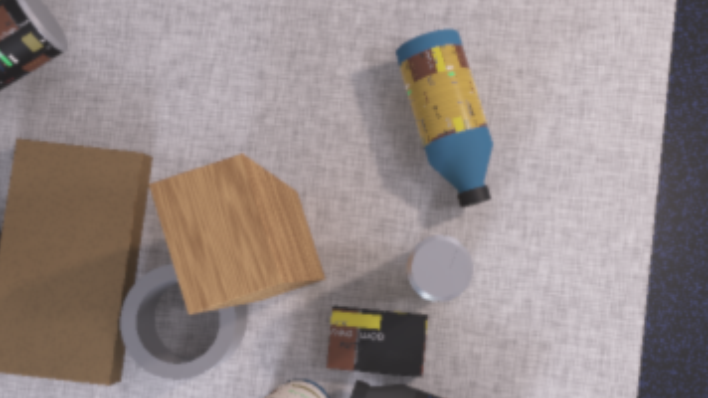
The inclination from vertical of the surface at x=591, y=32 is 90°.
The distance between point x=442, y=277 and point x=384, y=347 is 13.8 cm.
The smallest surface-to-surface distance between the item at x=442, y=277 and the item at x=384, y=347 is 1.8 cm.
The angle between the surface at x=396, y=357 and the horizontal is 0°.
